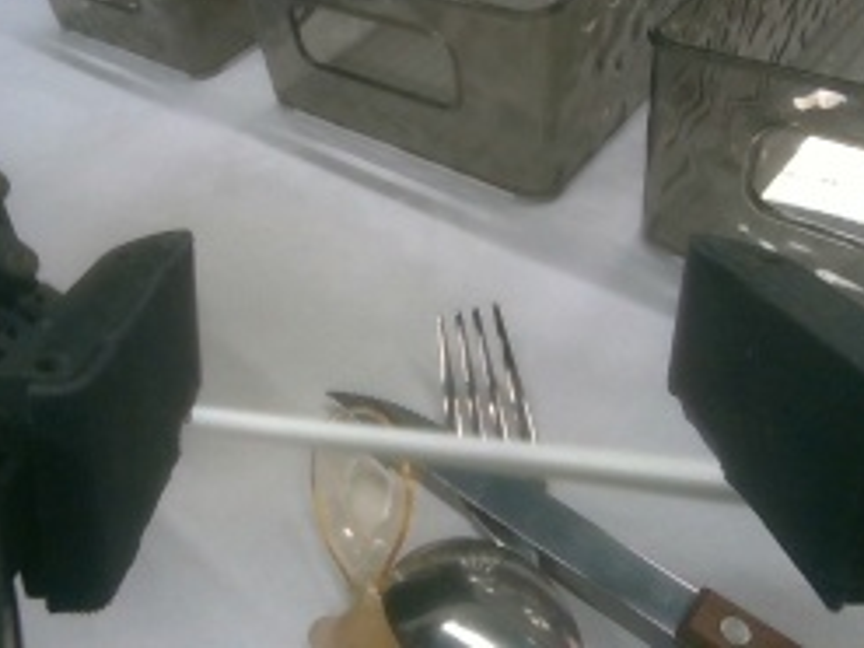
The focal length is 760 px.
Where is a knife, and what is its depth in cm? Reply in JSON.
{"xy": [673, 614], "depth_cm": 16.3}
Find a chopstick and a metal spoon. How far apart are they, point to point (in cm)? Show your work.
Chopstick: pixel (683, 478), depth ≈ 19.2 cm
Metal spoon: pixel (466, 597), depth ≈ 17.2 cm
Difference across the image ≈ 6.1 cm
Depth difference = 19.2 − 17.2 = 2.0 cm
Distance = √(difference across the image² + depth difference²) = √(6.1² + 2.0²) = 6.4 cm
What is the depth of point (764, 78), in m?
0.188
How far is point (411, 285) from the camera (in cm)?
25.9
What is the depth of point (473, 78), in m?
0.258
